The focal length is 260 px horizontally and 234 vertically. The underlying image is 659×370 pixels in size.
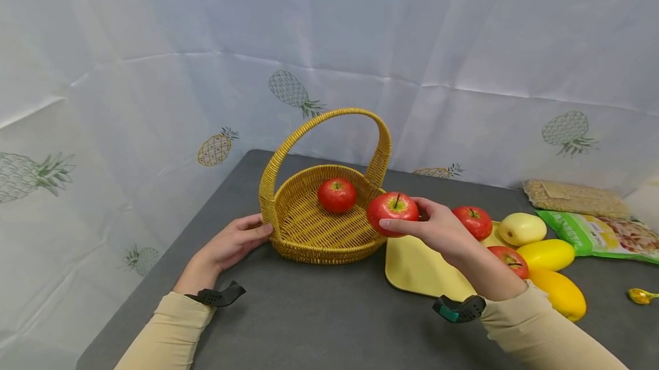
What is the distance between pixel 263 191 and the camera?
36.9cm

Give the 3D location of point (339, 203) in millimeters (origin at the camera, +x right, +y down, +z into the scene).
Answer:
(20, 42, 535)

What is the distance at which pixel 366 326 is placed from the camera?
41.2cm

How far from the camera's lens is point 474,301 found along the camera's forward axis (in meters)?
0.331

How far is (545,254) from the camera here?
47.7 centimetres

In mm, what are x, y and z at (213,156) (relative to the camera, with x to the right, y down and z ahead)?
(-327, -90, 740)

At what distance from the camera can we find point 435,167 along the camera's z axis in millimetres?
696

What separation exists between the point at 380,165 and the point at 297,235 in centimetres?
23.1

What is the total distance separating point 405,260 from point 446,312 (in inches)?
6.67

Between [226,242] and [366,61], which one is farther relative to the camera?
[366,61]

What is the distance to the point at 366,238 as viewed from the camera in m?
0.548

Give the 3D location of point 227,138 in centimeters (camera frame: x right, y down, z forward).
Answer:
(-28.6, -14.5, 73.1)

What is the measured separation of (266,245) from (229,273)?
0.088 m

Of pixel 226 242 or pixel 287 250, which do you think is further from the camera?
pixel 287 250

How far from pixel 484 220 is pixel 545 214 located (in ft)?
0.756

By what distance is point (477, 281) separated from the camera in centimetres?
33.6

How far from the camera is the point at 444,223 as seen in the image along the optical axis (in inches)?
14.31

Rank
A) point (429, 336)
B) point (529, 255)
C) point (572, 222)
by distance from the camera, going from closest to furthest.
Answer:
1. point (429, 336)
2. point (529, 255)
3. point (572, 222)

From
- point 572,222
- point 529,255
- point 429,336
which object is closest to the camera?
point 429,336

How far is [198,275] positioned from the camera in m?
0.387

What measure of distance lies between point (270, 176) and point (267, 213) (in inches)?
3.07

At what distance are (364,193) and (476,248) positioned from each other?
296mm
